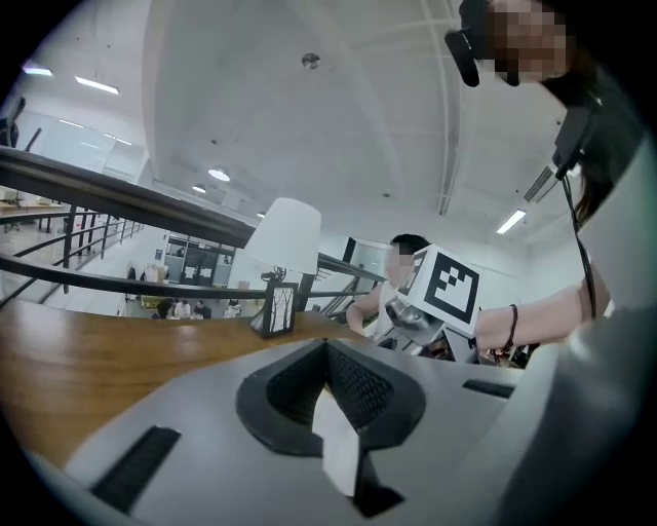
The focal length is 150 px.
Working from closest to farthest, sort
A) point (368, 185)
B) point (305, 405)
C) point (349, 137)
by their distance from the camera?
point (305, 405), point (349, 137), point (368, 185)

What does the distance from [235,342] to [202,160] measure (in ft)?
18.718

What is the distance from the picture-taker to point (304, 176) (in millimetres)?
3981

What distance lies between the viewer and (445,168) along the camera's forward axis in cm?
220.6

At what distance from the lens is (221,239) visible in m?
0.380

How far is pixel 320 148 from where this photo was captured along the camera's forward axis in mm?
2880

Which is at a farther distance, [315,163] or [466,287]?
[315,163]

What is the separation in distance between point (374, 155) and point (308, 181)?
2094mm

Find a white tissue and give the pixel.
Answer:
[338, 448]

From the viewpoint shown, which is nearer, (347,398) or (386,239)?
(347,398)

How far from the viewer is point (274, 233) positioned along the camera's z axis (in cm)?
35.2

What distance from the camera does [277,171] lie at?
3.886 metres

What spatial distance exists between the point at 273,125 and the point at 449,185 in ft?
12.515

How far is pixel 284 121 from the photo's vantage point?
2260mm

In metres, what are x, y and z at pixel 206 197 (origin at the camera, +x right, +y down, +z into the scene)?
(-4.398, -2.427, 4.657)

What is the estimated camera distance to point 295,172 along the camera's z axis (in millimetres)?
3851

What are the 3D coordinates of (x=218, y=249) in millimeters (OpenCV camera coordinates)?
(-4023, -535, 5107)

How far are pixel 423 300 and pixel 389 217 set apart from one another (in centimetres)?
508.7
